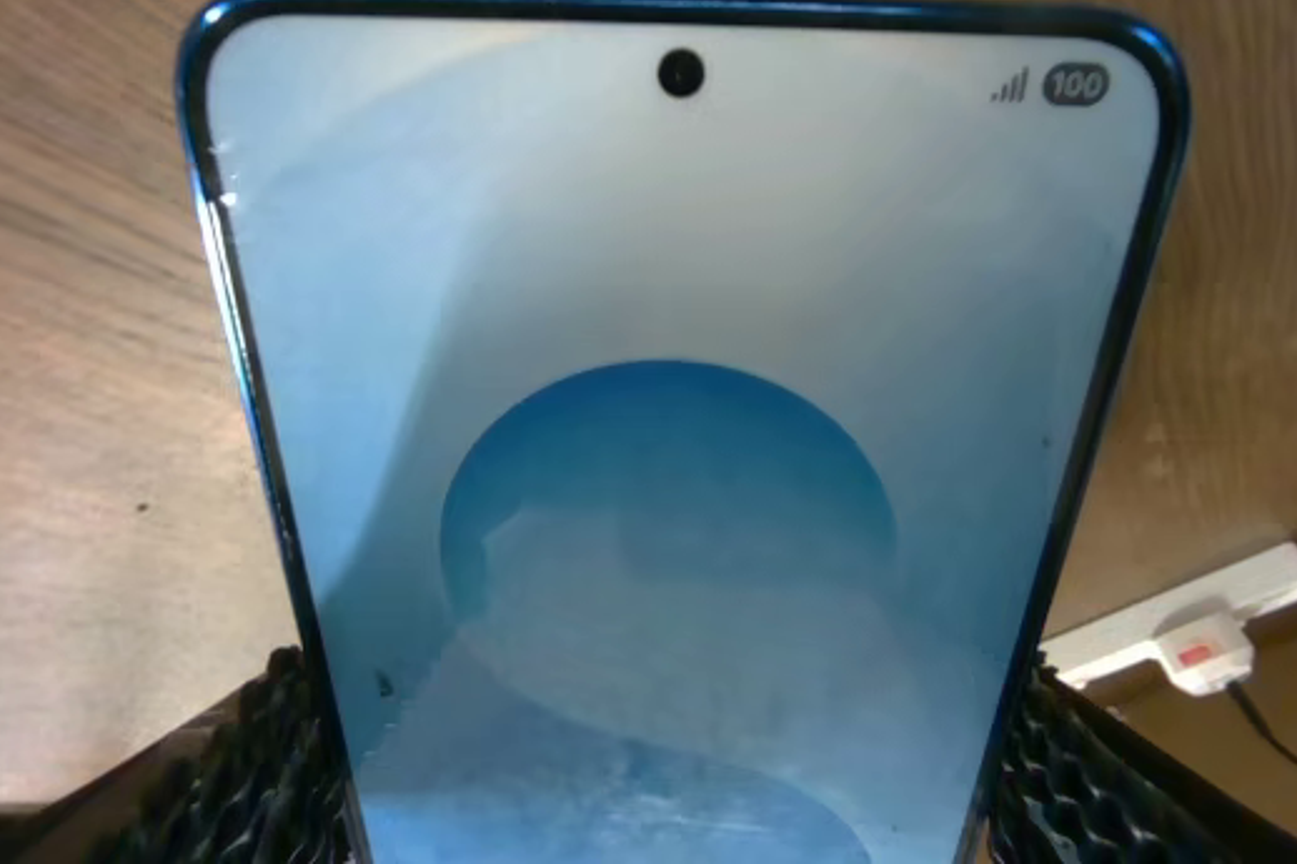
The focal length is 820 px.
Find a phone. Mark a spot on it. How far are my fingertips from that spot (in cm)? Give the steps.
Where the fingertips would meet: pixel (674, 703), depth ≈ 9.5 cm
Phone: pixel (677, 259), depth ≈ 6.5 cm
Forward = object depth − fingertip depth = 6.5 − 9.5 = -3.0 cm
Right of the fingertips ≈ 0.1 cm
Down from the fingertips ≈ -4.6 cm
Total distance = √(forward² + right² + down²) = √((-3.0)² + 0.1² + (-4.6)²) = 5.5 cm
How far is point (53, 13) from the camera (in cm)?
11.6
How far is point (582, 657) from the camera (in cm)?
8.3
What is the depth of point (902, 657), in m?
0.082
